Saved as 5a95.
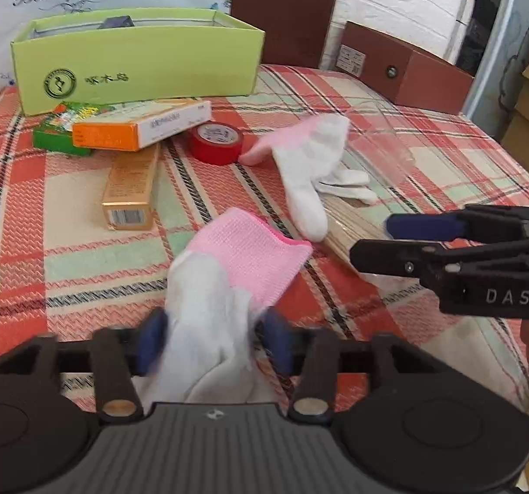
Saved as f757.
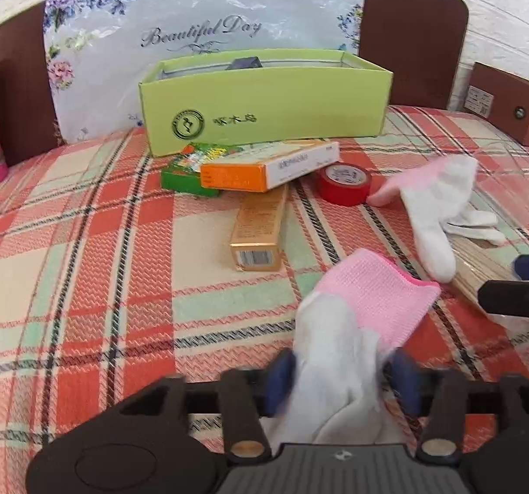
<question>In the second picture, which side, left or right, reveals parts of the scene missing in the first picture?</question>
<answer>left</answer>
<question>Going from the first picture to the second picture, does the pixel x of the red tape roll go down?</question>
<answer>no</answer>
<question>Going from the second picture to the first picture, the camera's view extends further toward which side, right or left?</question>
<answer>right</answer>
